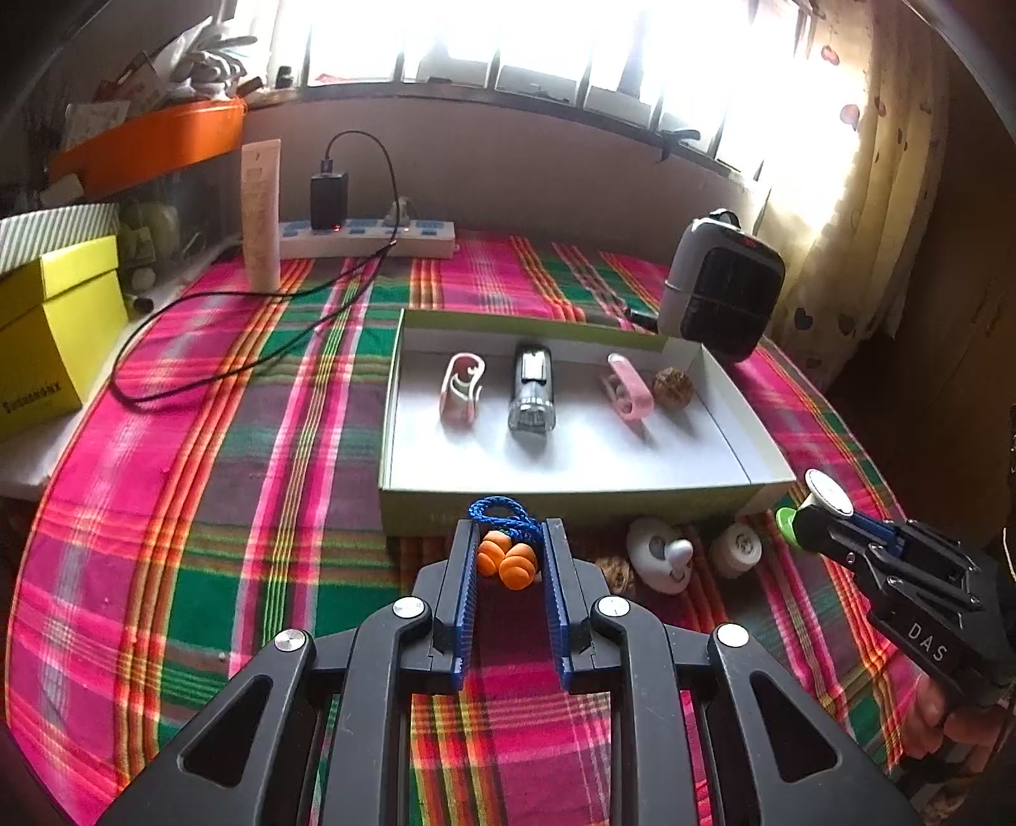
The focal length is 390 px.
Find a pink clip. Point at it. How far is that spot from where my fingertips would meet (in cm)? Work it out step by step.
Where the fingertips would meet: at (506, 533), depth ~ 13.1 cm
Pink clip: at (626, 388), depth ~ 24.7 cm
Ahead = object depth - fingertip depth = 24.7 - 13.1 = 11.6 cm
Right of the fingertips ~ 7.8 cm
Down from the fingertips ~ -6.3 cm
Total distance = sqrt(ahead**2 + right**2 + down**2) = sqrt(11.6**2 + 7.8**2 + (-6.3)**2) = 15.3 cm
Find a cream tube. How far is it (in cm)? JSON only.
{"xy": [259, 159], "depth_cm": 21.6}
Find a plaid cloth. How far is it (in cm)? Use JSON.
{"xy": [202, 523], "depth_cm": 14.7}
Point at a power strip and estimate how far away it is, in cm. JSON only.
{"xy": [361, 236], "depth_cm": 36.9}
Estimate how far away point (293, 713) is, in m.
0.048
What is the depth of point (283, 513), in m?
0.164
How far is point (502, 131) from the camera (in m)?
0.447
